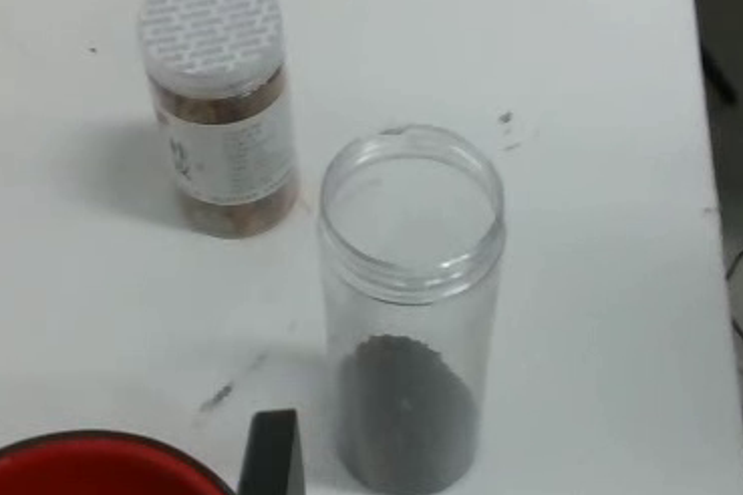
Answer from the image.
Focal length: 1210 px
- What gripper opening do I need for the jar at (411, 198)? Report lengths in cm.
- 6 centimetres
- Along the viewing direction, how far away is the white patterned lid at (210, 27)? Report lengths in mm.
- 523 millimetres
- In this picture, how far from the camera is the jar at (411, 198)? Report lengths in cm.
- 40 centimetres
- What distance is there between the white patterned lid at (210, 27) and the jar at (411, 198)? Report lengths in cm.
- 17 centimetres
